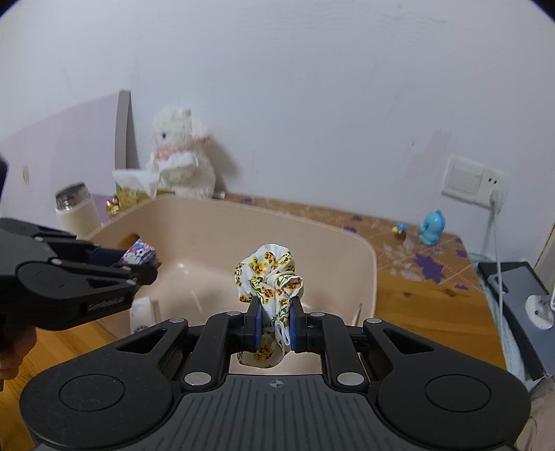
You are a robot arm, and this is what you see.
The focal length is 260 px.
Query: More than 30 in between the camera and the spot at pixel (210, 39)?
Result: Nope.
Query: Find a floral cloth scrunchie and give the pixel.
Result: (267, 271)
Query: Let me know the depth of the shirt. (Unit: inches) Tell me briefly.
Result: I can't find the shirt in this picture.
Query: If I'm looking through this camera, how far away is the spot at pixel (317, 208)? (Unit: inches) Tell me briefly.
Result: 22.7 in.
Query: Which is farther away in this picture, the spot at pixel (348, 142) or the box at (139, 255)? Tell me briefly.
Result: The spot at pixel (348, 142) is more distant.
